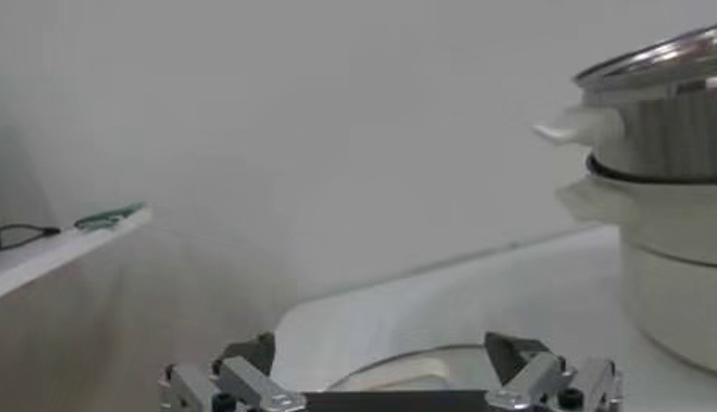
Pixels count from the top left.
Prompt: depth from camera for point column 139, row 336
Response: It's 84.3 centimetres away.

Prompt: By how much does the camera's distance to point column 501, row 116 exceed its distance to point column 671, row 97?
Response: My estimate is 38.0 centimetres.

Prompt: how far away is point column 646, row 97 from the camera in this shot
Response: Looks like 32.9 centimetres.

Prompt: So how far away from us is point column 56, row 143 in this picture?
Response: About 79.2 centimetres.

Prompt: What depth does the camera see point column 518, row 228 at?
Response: 72.1 centimetres or so.

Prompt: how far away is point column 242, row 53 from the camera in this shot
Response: Depth: 72.4 centimetres.

